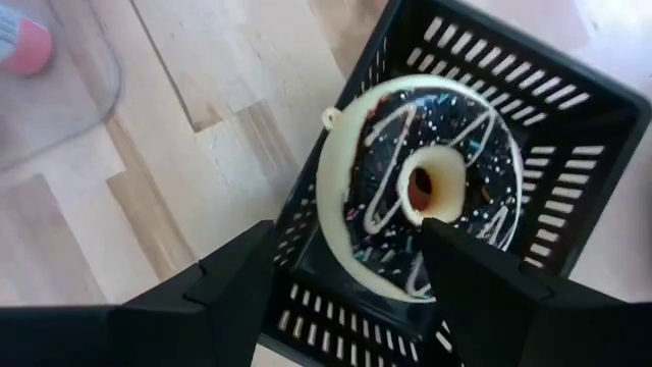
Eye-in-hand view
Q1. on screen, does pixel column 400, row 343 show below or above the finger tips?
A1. Below

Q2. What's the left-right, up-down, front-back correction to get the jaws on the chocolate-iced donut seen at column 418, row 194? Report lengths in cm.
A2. Right by 2.7 cm, up by 0.3 cm and forward by 2.8 cm

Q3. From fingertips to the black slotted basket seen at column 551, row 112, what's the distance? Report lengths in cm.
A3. 11.9 cm

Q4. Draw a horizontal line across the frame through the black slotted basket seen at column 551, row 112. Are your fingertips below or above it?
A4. Below

